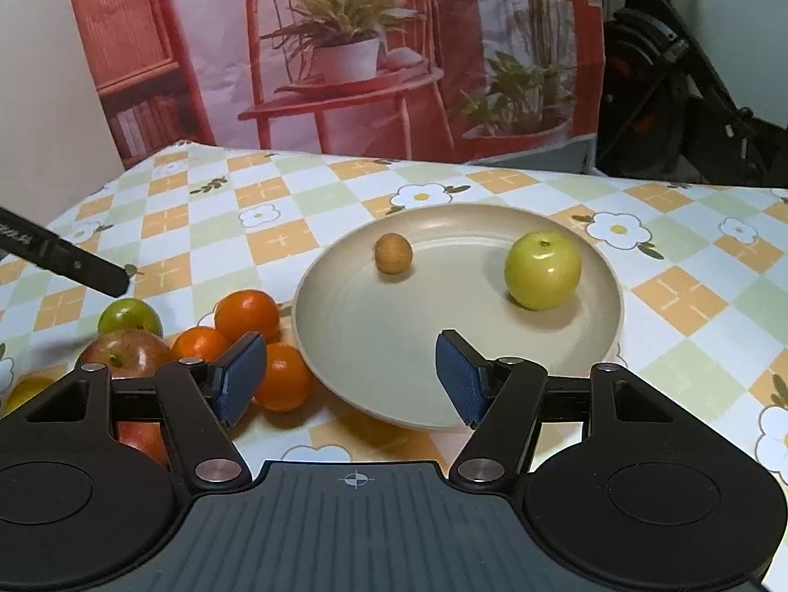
Were the photo reflected across its horizontal midline, where would the green apple at column 542, row 266 end up, left or right?
(A) right
(B) left
A
With x counting up from the image's left edge, would assigning the green apple at column 542, row 266's x to the red apple at column 130, row 352 by mistake give an x that is too large or too small?
(A) too small
(B) too large
B
Which way would a fan aimed from the red apple at column 130, row 352 at the small brown fruit at column 393, row 252 push the air, right or left as seen by the camera?
(A) left
(B) right
B
